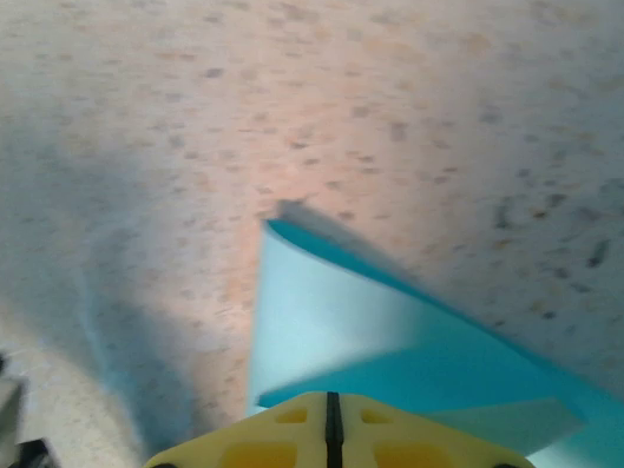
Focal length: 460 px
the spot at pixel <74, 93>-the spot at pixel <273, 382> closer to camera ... the spot at pixel <273, 382>
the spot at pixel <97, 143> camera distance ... 17.5 centimetres
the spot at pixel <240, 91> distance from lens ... 11.6 centimetres
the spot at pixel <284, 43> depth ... 10.3 centimetres
